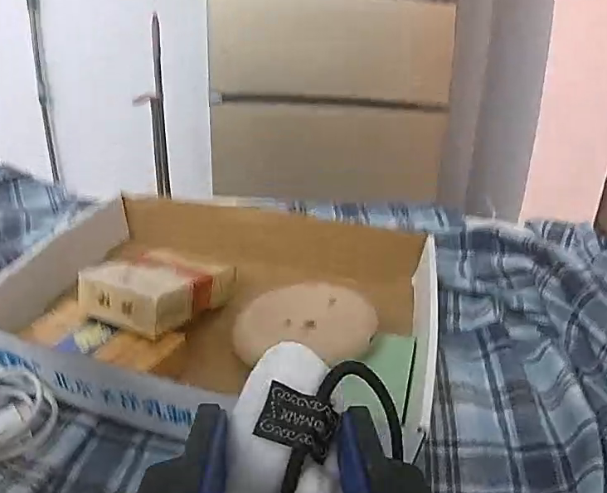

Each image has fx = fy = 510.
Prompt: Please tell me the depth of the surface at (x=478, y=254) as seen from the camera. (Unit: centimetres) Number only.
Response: 37.6

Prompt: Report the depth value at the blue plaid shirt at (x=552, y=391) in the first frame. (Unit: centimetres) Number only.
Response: 25.9

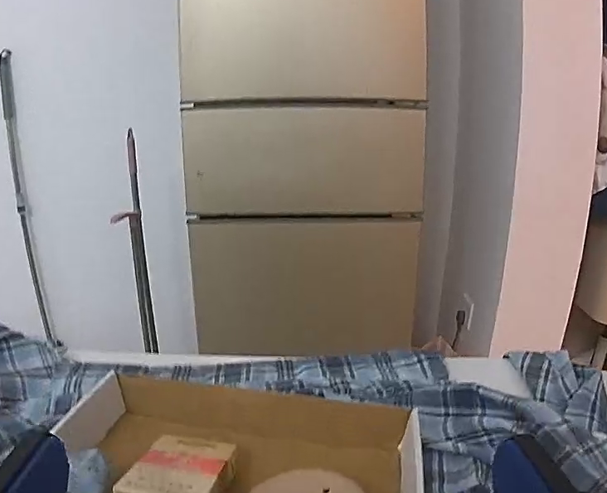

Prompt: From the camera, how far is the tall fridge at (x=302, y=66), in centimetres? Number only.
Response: 101.9

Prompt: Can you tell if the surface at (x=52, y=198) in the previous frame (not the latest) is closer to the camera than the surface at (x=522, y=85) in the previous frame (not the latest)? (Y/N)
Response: Y

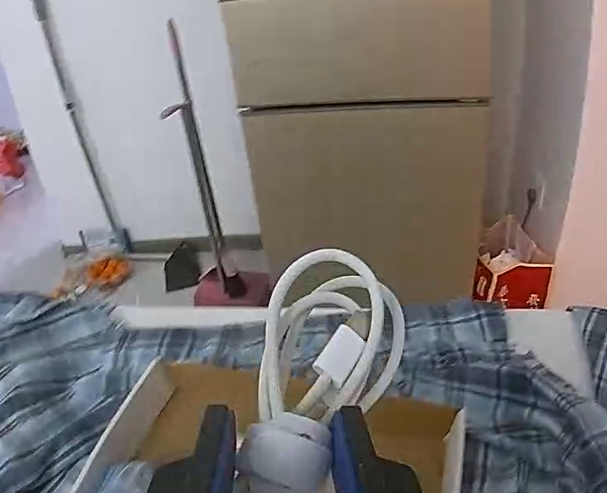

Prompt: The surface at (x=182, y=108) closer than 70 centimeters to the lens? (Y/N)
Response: N

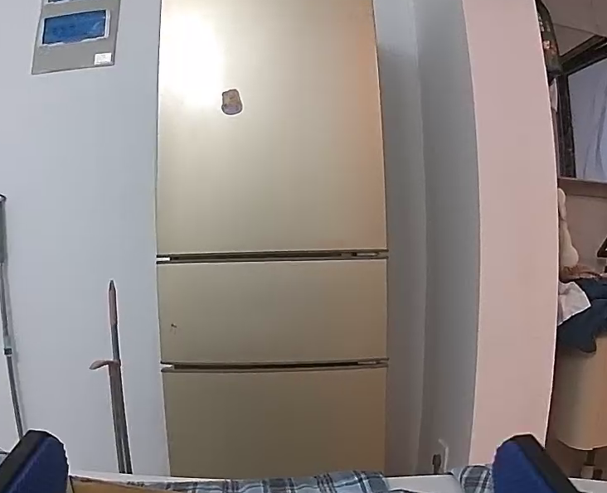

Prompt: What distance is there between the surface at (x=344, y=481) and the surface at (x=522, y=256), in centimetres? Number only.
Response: 95.2

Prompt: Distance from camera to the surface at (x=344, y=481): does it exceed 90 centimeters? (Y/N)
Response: N

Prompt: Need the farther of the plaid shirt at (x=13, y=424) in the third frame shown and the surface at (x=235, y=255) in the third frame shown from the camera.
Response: surface at (x=235, y=255) in the third frame shown

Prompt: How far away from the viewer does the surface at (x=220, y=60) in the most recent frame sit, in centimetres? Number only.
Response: 113.9

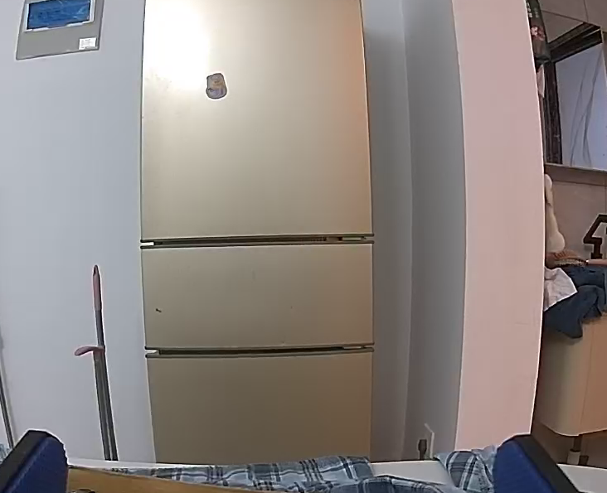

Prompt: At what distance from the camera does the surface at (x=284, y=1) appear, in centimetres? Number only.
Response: 112.9

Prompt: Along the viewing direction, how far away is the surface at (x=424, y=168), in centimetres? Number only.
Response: 157.2

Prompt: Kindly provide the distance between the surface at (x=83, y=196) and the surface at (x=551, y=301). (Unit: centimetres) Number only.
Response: 148.8

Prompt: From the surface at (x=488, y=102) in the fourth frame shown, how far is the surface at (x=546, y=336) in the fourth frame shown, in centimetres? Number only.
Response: 64.1

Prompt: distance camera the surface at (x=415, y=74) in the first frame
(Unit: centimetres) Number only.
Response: 103.5

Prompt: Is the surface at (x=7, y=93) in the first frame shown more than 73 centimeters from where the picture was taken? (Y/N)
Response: Y

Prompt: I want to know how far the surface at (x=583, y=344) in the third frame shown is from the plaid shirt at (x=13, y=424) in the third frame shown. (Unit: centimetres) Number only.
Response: 51.2

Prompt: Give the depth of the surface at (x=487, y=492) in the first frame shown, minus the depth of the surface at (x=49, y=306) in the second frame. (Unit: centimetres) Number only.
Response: -151.1

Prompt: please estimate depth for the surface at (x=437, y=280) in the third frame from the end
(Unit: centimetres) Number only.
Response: 124.1

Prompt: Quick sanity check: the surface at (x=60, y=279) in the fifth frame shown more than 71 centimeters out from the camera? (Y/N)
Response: Y

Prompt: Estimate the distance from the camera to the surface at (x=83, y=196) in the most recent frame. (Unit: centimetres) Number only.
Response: 159.2

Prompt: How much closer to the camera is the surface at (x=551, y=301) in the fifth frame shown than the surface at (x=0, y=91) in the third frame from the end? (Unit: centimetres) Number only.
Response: 158.7

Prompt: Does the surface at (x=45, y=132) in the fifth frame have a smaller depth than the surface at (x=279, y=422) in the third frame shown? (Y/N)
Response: N

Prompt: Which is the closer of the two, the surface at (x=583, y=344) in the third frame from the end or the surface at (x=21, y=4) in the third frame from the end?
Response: surface at (x=583, y=344) in the third frame from the end

